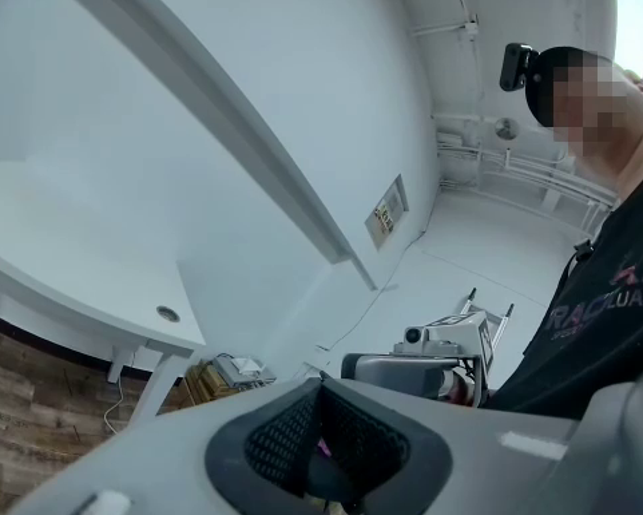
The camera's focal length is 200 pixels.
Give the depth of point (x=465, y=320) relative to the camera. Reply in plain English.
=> About 0.6 ft from the camera.
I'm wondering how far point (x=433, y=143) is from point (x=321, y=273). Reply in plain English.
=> 5.7 ft or so.
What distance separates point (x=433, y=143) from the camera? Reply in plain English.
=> Depth: 5.9 ft.
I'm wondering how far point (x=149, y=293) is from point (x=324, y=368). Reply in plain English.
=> They're about 5.8 ft apart.
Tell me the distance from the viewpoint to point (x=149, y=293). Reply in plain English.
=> 1.4 ft or so.
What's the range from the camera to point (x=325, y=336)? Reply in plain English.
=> Around 5.7 ft.
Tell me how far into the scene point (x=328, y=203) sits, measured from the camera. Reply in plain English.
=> Roughly 3.7 ft from the viewpoint.
